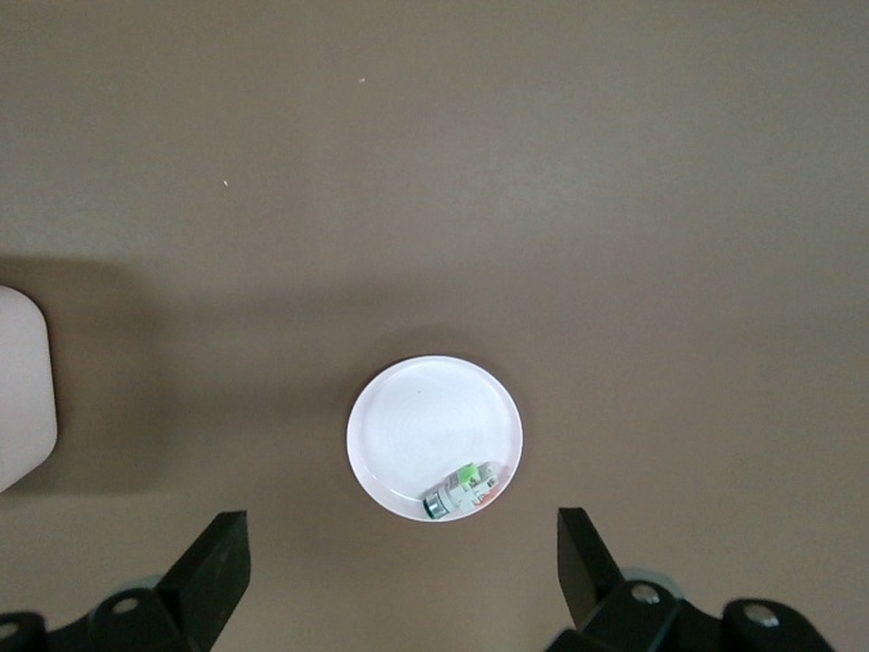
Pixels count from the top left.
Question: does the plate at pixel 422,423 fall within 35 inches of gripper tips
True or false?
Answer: True.

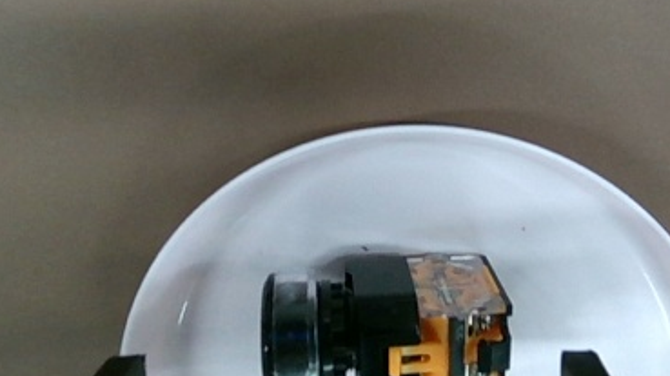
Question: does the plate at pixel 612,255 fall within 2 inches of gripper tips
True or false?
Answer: False.

